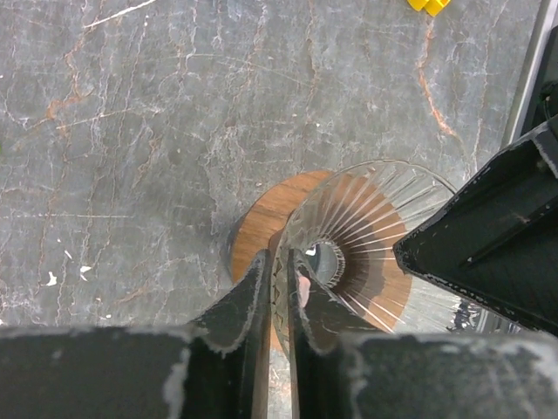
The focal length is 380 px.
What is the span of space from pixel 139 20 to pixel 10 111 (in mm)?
129

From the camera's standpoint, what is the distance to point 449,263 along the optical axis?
5.70 inches

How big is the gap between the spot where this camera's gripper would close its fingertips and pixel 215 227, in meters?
0.186

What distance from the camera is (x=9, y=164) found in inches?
11.71

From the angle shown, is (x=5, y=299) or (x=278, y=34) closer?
(x=5, y=299)

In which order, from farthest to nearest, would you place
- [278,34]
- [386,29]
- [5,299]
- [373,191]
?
[386,29]
[278,34]
[5,299]
[373,191]

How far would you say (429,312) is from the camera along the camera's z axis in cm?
36.3

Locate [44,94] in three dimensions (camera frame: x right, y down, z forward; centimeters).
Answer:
(-19.1, -9.3, 30.7)

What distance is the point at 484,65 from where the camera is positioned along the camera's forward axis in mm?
400

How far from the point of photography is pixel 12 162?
298 millimetres

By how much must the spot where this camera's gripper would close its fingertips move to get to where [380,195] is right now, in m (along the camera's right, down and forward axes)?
(0.052, -0.026, 0.042)

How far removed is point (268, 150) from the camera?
0.342 meters

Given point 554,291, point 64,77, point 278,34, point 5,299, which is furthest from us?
point 278,34

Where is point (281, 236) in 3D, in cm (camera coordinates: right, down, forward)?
(0.1, 1.3, 18.4)

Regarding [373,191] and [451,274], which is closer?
[451,274]

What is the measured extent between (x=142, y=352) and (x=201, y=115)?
1.047 ft

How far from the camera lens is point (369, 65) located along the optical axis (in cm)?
37.1

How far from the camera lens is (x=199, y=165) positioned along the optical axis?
0.329 meters

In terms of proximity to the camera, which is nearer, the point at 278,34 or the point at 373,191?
the point at 373,191

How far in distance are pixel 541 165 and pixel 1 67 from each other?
37.0 centimetres

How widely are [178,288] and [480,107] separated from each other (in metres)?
0.354

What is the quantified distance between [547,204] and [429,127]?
0.947 ft

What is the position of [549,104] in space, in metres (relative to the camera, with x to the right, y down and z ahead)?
(0.284, -0.110, 0.388)

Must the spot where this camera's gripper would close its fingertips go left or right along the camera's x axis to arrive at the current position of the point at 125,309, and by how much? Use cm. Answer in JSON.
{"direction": "left", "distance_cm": 12.5}

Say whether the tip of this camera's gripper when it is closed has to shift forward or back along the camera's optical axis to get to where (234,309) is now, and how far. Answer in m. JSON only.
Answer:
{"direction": "back", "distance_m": 0.061}

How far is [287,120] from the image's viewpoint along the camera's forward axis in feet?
1.143

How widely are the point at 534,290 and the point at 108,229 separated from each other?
292 millimetres
